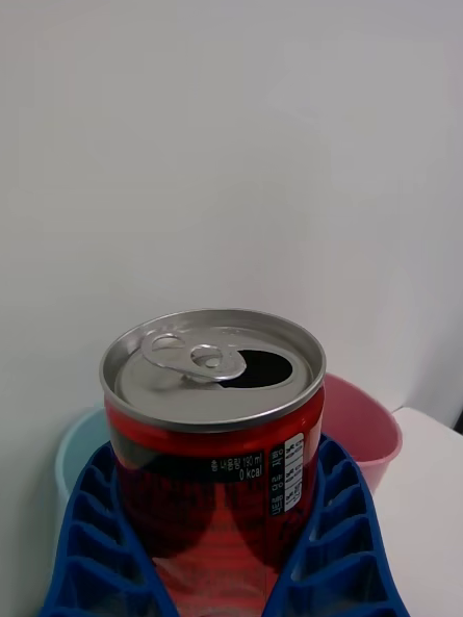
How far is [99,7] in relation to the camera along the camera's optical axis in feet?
0.724

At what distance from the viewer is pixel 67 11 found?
0.212m

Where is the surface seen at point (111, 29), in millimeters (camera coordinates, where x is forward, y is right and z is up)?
(229, -68, 158)

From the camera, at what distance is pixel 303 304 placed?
0.471m

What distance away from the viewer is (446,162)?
0.563 meters

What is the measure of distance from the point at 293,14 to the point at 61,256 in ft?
0.820

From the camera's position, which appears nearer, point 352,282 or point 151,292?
point 151,292

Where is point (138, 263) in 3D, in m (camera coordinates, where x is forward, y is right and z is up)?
(0.302, -0.069, 0.033)

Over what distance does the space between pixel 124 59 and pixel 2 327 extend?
0.587ft

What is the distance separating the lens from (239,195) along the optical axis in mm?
342

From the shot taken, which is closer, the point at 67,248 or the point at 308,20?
the point at 67,248

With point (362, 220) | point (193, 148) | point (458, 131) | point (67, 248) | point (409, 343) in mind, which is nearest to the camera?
point (67, 248)

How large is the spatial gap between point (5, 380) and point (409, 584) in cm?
52.3

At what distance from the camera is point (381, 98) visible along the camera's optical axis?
41.7cm

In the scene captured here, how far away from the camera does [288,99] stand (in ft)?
1.105

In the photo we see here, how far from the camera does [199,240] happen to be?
1.090 ft

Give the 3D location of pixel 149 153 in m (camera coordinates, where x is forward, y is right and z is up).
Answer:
(0.274, -0.055, 0.104)

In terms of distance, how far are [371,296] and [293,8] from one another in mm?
375

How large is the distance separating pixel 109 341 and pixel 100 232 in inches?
3.40

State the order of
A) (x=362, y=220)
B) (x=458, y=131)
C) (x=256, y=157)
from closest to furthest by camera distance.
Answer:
(x=256, y=157) → (x=362, y=220) → (x=458, y=131)

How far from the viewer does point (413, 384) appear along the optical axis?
871mm

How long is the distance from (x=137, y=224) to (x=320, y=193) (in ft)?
0.680
